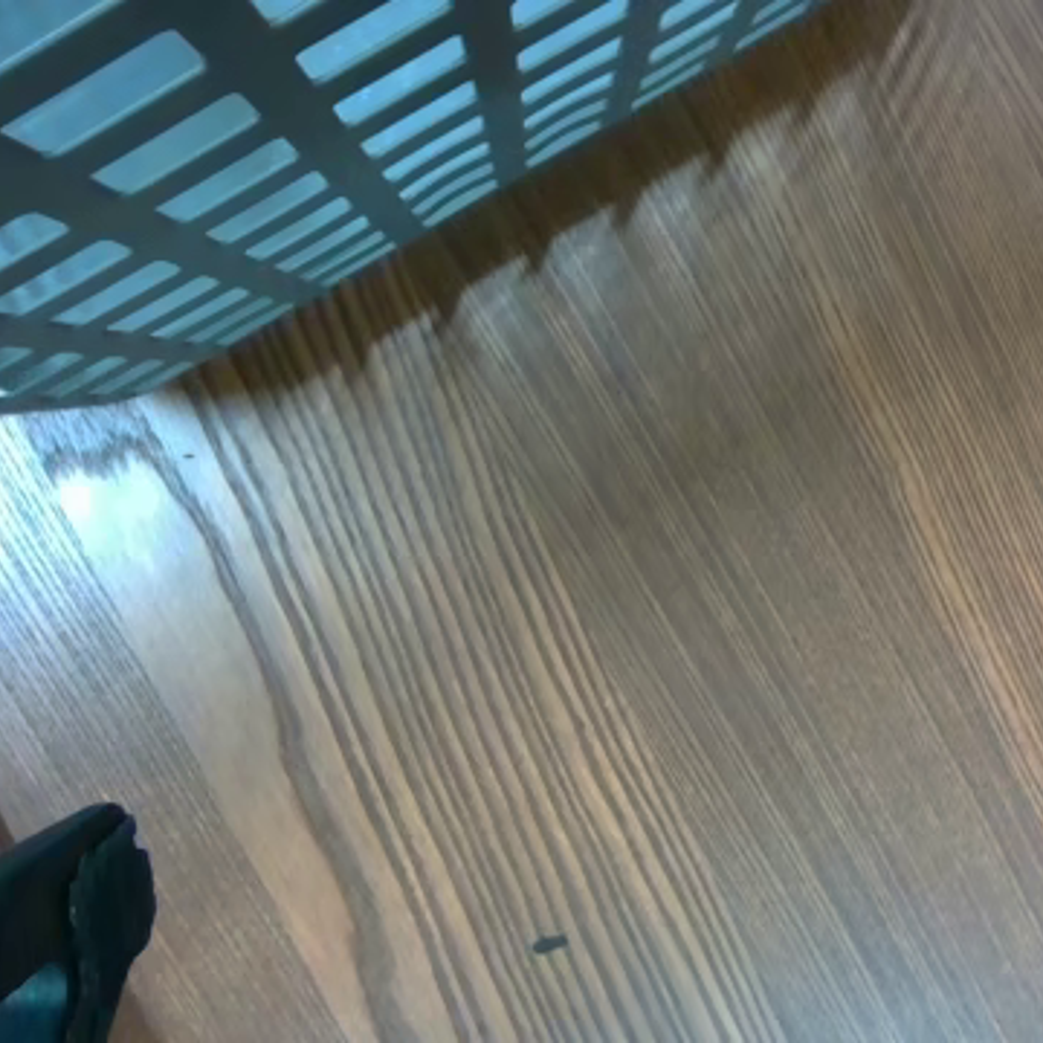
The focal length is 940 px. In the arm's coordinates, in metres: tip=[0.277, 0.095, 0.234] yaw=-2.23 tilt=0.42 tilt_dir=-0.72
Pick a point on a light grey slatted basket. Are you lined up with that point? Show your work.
Light grey slatted basket: pixel (27, 189)
Where the gripper would land: (598, 595)
Offset right in the picture ≈ -0.085 m
Offset up in the picture ≈ 0.081 m
Picture right, in the arm's axes = (cos(yaw), sin(yaw)) = (cos(-2.23), sin(-2.23)) = (-0.612, -0.790)
Picture up, in the arm's axes = (-sin(yaw), cos(yaw)) = (0.790, -0.612)
Move = offset right × picture right + offset up × picture up = -0.085 × (-0.612, -0.790) + 0.081 × (0.790, -0.612) = (0.116, 0.018) m
Goal = tip + move = (0.277, 0.095) + (0.116, 0.018) = (0.393, 0.113) m
Length of the move = √(0.116² + 0.018²) = 0.117 m
Lined up (within 0.02 m)? 0.117 ≥ 0.02, so no
